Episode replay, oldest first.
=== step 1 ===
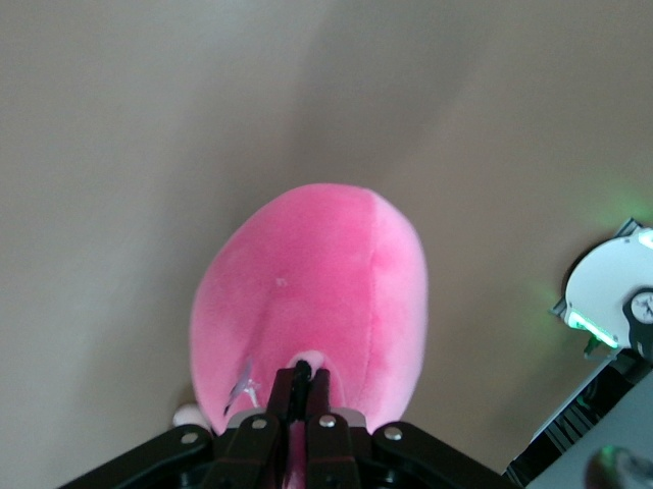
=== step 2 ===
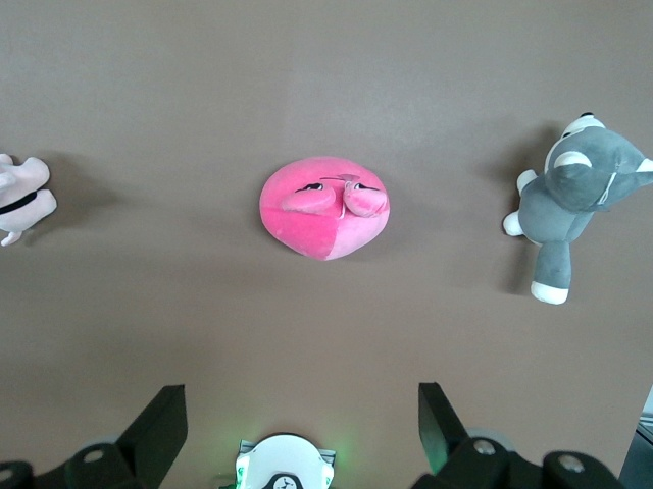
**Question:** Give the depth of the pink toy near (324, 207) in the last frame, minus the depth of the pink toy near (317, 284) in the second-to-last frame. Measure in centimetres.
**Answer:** 30.0 cm.

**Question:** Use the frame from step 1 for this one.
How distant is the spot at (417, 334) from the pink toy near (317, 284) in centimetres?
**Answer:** Approximately 5.6 cm.

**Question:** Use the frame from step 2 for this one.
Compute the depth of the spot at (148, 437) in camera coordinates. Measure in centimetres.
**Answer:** Approximately 11.8 cm.

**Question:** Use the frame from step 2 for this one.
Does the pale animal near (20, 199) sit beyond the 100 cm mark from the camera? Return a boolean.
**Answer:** False

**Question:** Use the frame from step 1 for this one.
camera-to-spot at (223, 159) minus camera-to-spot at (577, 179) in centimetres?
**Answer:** Approximately -10.6 cm.

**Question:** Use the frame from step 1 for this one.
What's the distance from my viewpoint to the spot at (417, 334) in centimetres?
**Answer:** Approximately 19.2 cm.

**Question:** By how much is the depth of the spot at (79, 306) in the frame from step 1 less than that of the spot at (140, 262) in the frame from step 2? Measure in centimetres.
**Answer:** 18.9 cm.

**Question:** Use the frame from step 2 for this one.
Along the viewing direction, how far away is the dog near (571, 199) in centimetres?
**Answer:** Approximately 54.1 cm.

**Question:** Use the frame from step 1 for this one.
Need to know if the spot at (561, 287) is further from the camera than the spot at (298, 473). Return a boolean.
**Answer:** True

